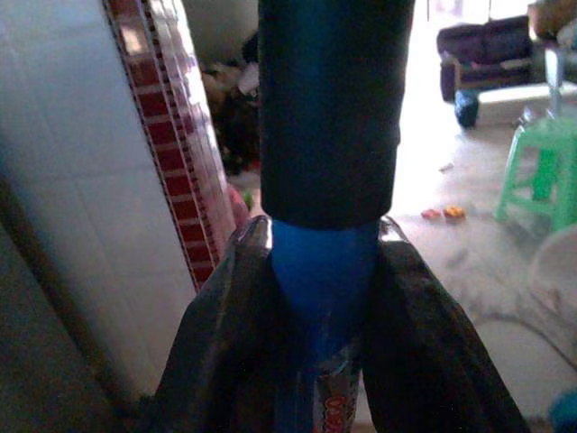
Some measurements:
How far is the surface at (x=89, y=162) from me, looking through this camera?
~25.9in.
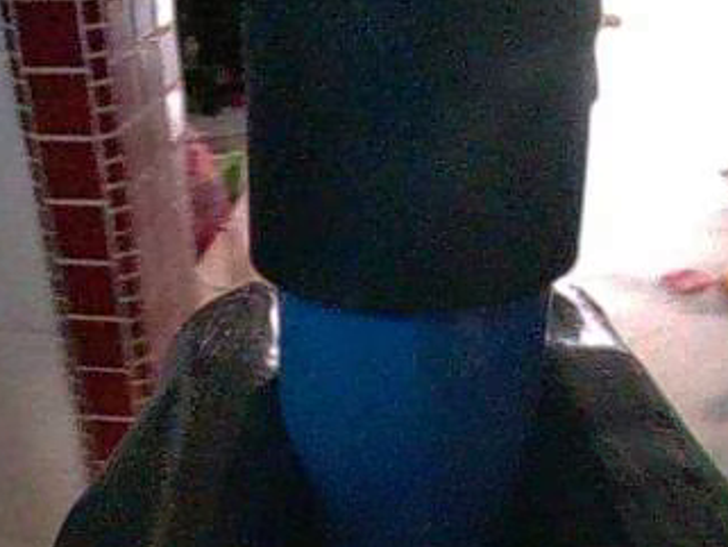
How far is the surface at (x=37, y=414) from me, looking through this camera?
~30.0in.
